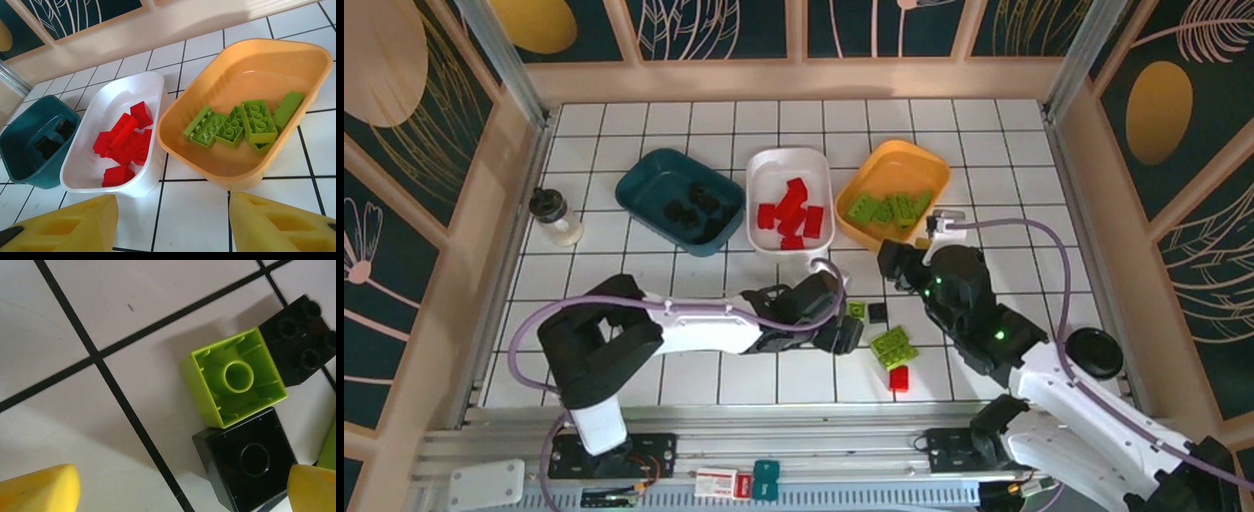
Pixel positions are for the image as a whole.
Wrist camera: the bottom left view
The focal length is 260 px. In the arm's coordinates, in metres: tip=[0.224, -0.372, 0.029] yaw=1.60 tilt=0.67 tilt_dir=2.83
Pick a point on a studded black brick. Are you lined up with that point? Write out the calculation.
Studded black brick: at (300, 340)
Where the gripper would land if it went straight down: (171, 469)
Offset right in the image ≈ 0.054 m
Offset up in the image ≈ 0.056 m
Image right, in the arm's axes = (cos(yaw), sin(yaw)) = (cos(1.60), sin(1.60)) = (-0.029, 1.000)
Image up, in the arm's axes = (-sin(yaw), cos(yaw)) = (-1.000, -0.029)
Move = offset right × image right + offset up × image up = 0.054 × (-0.029, 1.000) + 0.056 × (-1.000, -0.029) = (-0.058, 0.052) m
Target = tip + move = (0.224, -0.372) + (-0.058, 0.052) = (0.166, -0.320) m
Length of the move = √((-0.058)² + 0.052²) = 0.078 m
Lined up (within 0.02 m)? 0.078 ≥ 0.02, so no
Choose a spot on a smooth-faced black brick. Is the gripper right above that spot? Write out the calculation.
Smooth-faced black brick: at (248, 460)
Where the gripper would land if it went straight down: (171, 469)
Offset right in the image ≈ 0.027 m
Offset up in the image ≈ 0.005 m
Image right, in the arm's axes = (cos(yaw), sin(yaw)) = (cos(1.60), sin(1.60)) = (-0.029, 1.000)
Image up, in the arm's axes = (-sin(yaw), cos(yaw)) = (-1.000, -0.029)
Move = offset right × image right + offset up × image up = 0.027 × (-0.029, 1.000) + 0.005 × (-1.000, -0.029) = (-0.006, 0.027) m
Target = tip + move = (0.224, -0.372) + (-0.006, 0.027) = (0.218, -0.345) m
Length of the move = √((-0.006)² + 0.027²) = 0.028 m
Lined up (within 0.02 m)? 0.028 ≥ 0.02, so no
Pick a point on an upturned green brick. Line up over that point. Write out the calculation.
Upturned green brick: at (237, 379)
Where the gripper would land if it went straight down: (171, 469)
Offset right in the image ≈ 0.027 m
Offset up in the image ≈ 0.039 m
Image right, in the arm's axes = (cos(yaw), sin(yaw)) = (cos(1.60), sin(1.60)) = (-0.029, 1.000)
Image up, in the arm's axes = (-sin(yaw), cos(yaw)) = (-1.000, -0.029)
Move = offset right × image right + offset up × image up = 0.027 × (-0.029, 1.000) + 0.039 × (-1.000, -0.029) = (-0.040, 0.026) m
Target = tip + move = (0.224, -0.372) + (-0.040, 0.026) = (0.184, -0.346) m
Length of the move = √((-0.040)² + 0.026²) = 0.048 m
Already lined up (within 0.02 m)? 0.048 ≥ 0.02, so no
